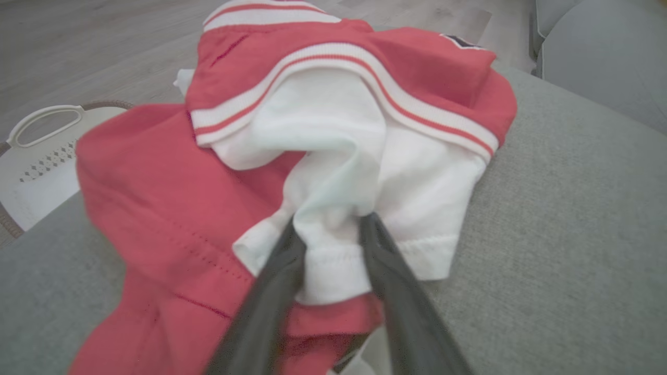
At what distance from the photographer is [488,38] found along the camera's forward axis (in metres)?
1.42

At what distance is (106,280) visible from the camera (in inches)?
3.87

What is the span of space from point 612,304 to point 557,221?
46mm

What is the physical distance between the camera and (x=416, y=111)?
0.11m

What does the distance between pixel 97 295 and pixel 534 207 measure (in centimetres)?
21.4

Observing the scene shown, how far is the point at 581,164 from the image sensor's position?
0.18 m

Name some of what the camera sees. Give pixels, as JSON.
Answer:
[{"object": "garment", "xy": [157, 183]}, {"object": "white laundry basket", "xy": [36, 157]}]

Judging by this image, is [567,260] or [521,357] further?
[567,260]

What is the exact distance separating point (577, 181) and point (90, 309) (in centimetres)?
26.9

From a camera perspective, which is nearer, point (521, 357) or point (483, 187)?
point (521, 357)

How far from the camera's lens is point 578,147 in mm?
191

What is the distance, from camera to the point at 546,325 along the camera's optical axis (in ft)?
0.34

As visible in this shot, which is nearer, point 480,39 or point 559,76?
point 559,76

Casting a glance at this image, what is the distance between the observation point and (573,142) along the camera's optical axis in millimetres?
193

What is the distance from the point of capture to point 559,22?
0.98 m

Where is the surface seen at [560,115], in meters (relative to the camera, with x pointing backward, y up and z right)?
(-0.221, 0.075, 0.203)

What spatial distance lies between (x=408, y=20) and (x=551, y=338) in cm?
165.7

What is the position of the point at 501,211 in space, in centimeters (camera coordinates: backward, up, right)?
(-13.7, -0.7, 9.1)
